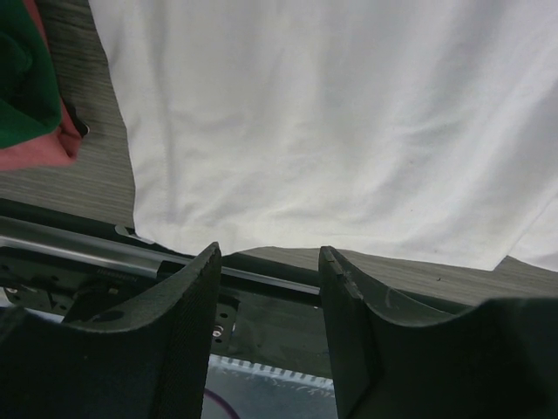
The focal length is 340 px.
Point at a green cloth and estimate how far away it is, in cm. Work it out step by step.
Position in the image: (30, 98)
Edge pixels: (30, 18), (30, 138)
Span in pixels = 138 − 18 = 120 px
True span ≈ 5.0 cm
Distance = focal length × true span / span in pixels = 340 × 5.0 / 120 = 14.2 cm
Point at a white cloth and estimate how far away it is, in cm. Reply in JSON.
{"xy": [375, 127], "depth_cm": 18.5}
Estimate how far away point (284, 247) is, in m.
0.241
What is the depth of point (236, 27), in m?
0.161
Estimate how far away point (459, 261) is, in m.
0.221
